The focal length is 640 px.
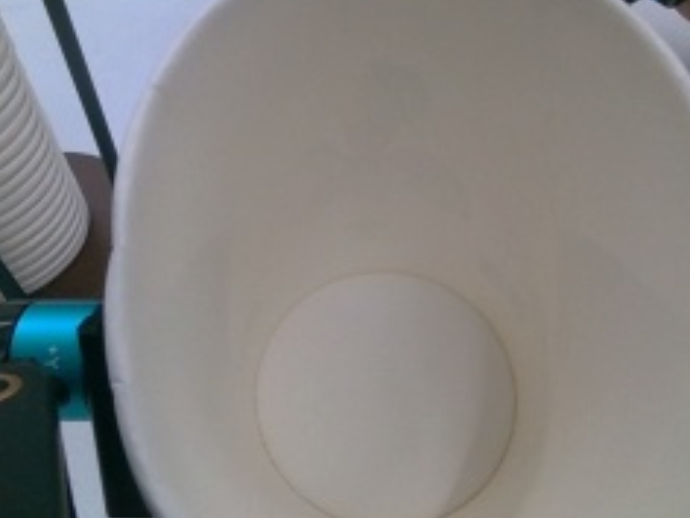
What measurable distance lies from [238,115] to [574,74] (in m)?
0.046

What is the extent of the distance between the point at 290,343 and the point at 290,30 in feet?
0.220

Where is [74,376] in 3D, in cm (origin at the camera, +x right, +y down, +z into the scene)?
(-3.5, 1.5, 8.1)

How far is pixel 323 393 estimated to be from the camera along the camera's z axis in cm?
12.7

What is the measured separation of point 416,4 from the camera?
88mm

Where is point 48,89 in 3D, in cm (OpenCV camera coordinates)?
(-16.9, -9.7, 35.8)

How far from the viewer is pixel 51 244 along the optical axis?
241 millimetres

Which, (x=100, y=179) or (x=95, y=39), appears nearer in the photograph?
(x=100, y=179)

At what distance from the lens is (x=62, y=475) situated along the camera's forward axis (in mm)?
60

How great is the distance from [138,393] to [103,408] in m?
0.017

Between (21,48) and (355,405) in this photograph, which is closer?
(355,405)

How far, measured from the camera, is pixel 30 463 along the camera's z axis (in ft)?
0.195

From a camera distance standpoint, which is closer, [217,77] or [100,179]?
[217,77]

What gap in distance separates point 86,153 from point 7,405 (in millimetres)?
279

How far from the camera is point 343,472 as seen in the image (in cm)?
11.9

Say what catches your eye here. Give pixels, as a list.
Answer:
- paper cup [419,335]

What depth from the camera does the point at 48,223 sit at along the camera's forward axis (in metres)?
0.237

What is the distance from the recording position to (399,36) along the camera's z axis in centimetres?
9.2
